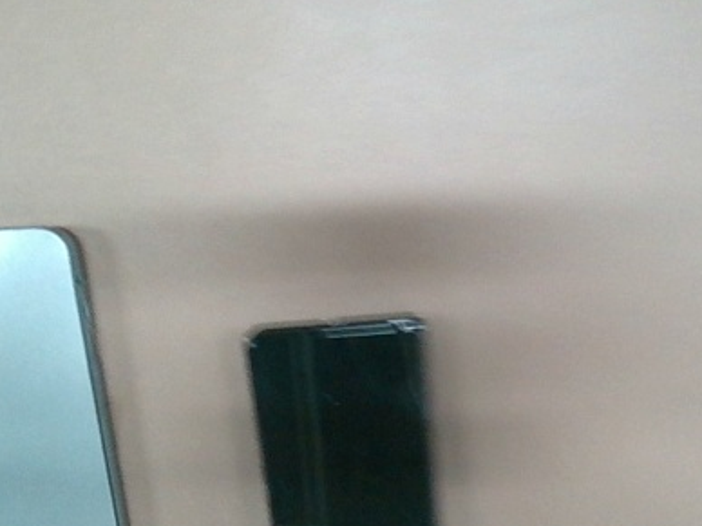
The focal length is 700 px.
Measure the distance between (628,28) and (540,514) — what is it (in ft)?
0.660

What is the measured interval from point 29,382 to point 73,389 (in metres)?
0.017

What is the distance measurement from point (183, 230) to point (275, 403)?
7.8 cm

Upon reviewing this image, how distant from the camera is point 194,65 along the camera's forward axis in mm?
274

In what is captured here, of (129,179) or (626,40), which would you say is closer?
(626,40)

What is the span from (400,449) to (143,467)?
4.39 inches

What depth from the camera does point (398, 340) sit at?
27.6 cm

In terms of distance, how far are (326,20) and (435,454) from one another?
17.7 cm

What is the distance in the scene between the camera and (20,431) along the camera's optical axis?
29.8cm

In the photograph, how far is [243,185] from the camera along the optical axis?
0.280m

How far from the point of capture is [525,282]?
27.6 cm

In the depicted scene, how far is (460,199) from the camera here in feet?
0.894

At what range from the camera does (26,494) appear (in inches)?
11.93

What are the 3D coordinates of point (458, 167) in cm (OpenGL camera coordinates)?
(4.2, 3.7, -27.1)

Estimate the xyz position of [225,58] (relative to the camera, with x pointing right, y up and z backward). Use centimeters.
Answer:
(-4.6, 7.5, -27.2)

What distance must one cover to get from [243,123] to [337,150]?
37 millimetres

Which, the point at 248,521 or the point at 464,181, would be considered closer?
the point at 464,181

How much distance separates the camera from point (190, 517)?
307 mm

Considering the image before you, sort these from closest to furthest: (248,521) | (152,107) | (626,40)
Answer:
(626,40), (152,107), (248,521)

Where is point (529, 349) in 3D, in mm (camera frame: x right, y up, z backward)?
(73, -36, -280)

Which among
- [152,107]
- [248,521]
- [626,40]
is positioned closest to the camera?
[626,40]

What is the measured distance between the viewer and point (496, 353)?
0.282m
